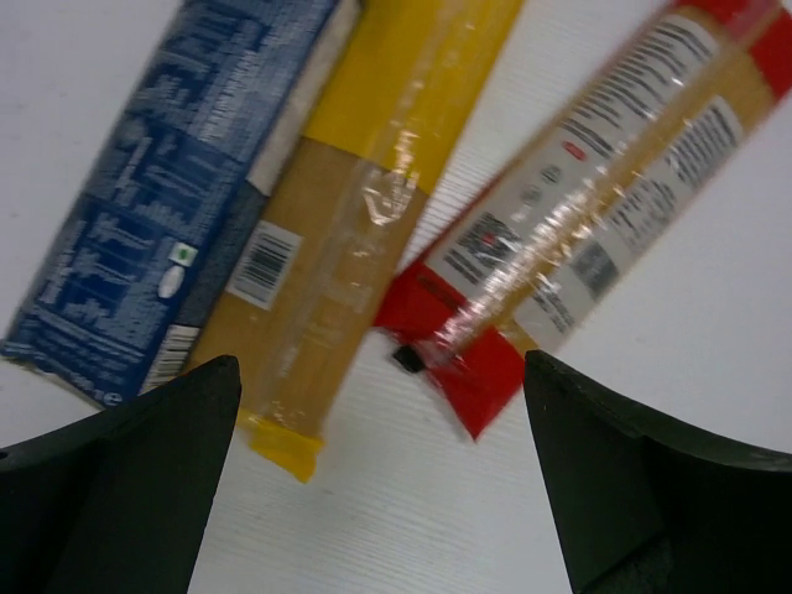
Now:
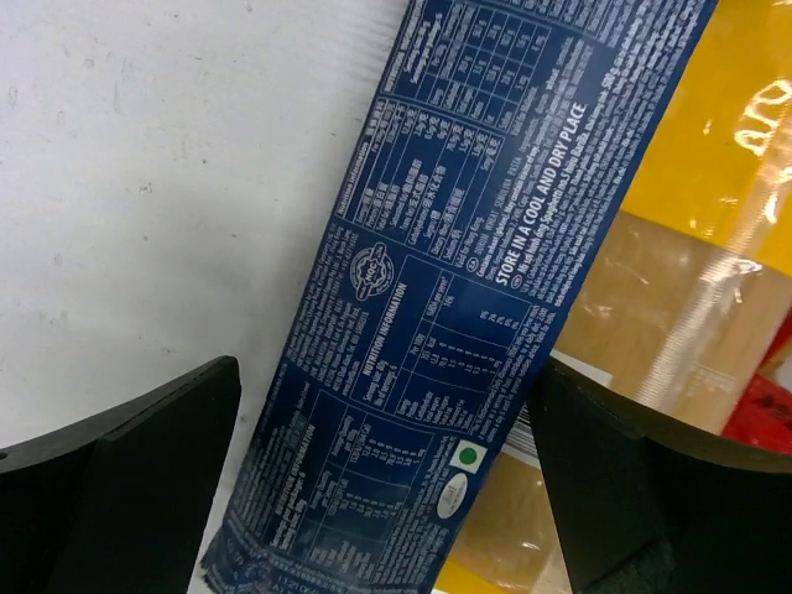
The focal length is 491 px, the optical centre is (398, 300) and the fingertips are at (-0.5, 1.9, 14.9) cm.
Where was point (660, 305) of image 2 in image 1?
[331, 196]
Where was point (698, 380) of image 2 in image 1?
[356, 245]
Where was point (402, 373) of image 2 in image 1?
[141, 187]
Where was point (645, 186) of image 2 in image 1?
[319, 121]
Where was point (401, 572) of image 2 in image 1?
[132, 334]
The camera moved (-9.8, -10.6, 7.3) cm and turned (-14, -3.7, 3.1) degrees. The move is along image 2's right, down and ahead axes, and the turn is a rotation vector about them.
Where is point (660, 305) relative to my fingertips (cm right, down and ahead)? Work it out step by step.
In image 1: (331, 196)
Lens distortion: small
Without the rotation = (331, 196) rotated by (14, 3.7, -3.1) degrees = (349, 66)
Shift in x = 349 - 660 = -311 px
Pixels from centre = 349 - 398 = -49 px
Depth = (focal length * move right - pixels from centre * move ahead) / shift = (491 * (-9.8) - (-49) * 7.3) / (-311) = (-4811.8 - (-357.7)) / (-311) = -4454.1 / (-311) = 14.3 cm
Right of the camera = (x - centre x) * depth / focal length = (660 - 398) * 14.3 / 491 = 7.6 cm
Down from the camera = (y - centre y) * depth / focal length = (305 - 300) * 14.3 / 491 = 0.1 cm
From the fingertips = (right, down, depth) - fingertips = (7.6, 0.1, 14.3) - (-0.5, 1.9, 14.9) = (8.1, -1.8, -0.6) cm
Between the fingers? no
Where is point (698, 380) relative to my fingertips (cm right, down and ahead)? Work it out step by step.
In image 1: (356, 245)
Lens distortion: small
Without the rotation = (356, 245) rotated by (14, 3.7, -3.1) degrees = (380, 120)
Shift in x = 380 - 698 = -318 px
Pixels from centre = 380 - 398 = -18 px
Depth = (focal length * move right - pixels from centre * move ahead) / shift = (491 * (-9.8) - (-18) * 7.3) / (-318) = (-4811.8 - (-131.4)) / (-318) = -4680.4 / (-318) = 14.7 cm
Right of the camera = (x - centre x) * depth / focal length = (698 - 398) * 14.7 / 491 = 9.0 cm
Down from the camera = (y - centre y) * depth / focal length = (380 - 300) * 14.7 / 491 = 2.4 cm
From the fingertips = (right, down, depth) - fingertips = (9.0, 2.4, 14.7) - (-0.5, 1.9, 14.9) = (9.5, 0.5, -0.2) cm
Between the fingers? no
